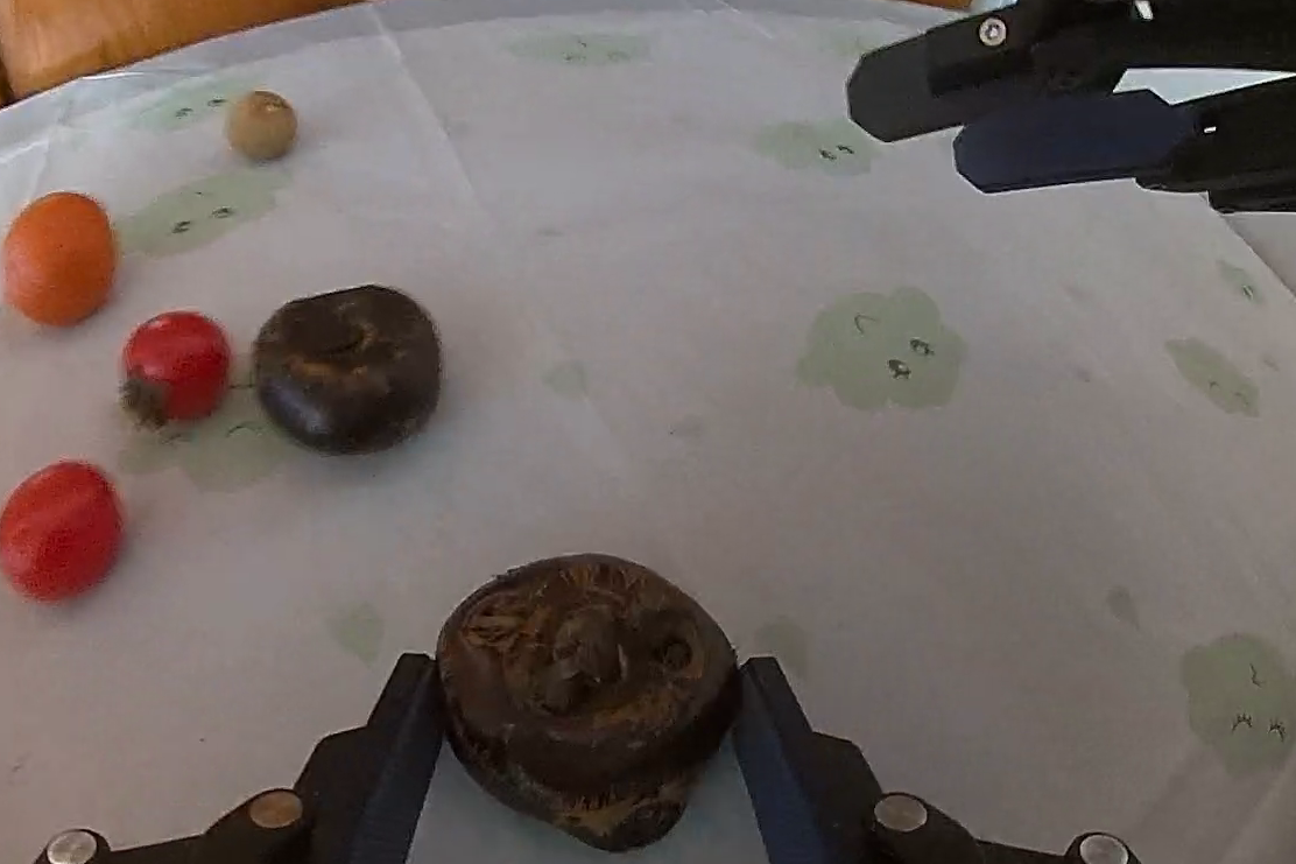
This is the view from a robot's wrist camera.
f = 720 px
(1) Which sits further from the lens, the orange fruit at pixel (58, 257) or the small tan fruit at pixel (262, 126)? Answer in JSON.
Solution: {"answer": "small tan fruit"}
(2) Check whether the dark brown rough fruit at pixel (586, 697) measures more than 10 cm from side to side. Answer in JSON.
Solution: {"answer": false}
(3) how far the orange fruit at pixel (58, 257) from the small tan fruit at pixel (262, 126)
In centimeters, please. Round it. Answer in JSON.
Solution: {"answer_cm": 9}
